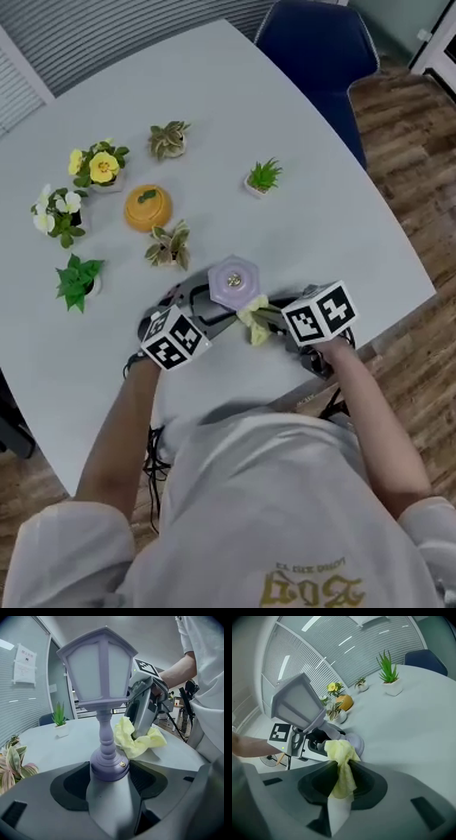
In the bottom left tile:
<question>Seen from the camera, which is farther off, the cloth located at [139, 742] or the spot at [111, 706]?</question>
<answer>The cloth located at [139, 742]</answer>
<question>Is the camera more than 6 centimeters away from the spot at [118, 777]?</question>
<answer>Yes</answer>
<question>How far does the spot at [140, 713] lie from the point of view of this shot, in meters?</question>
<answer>0.110 meters</answer>
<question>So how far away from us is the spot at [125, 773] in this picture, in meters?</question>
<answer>0.094 meters</answer>
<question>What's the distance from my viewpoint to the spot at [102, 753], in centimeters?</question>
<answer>9.4 centimeters</answer>
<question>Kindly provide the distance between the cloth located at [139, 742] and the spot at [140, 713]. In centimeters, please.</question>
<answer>5.1 centimeters</answer>
